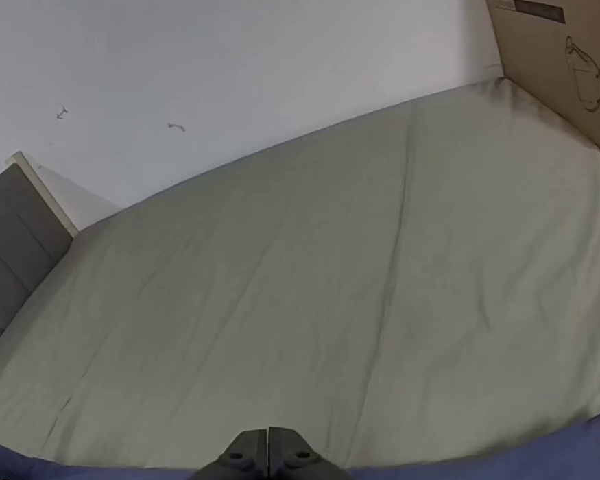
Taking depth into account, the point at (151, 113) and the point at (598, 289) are 44.8 inches apart.
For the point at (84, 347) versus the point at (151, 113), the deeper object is the point at (151, 113).
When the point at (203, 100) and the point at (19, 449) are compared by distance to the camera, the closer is the point at (19, 449).
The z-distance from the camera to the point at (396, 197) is 24.8 inches.
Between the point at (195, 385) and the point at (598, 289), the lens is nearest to the point at (598, 289).
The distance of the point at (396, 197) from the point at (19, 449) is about 29.8 inches.
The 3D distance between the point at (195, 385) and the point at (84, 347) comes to 12.6 inches.
